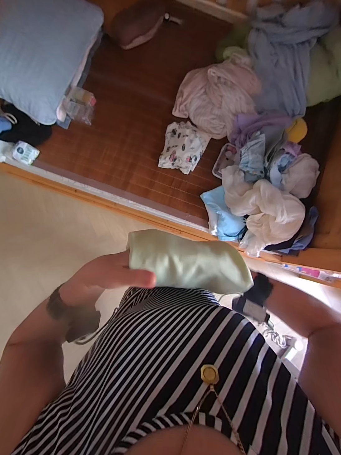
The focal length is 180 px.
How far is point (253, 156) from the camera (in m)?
0.92
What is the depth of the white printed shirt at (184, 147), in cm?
105.0
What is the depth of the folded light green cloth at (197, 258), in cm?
26.3
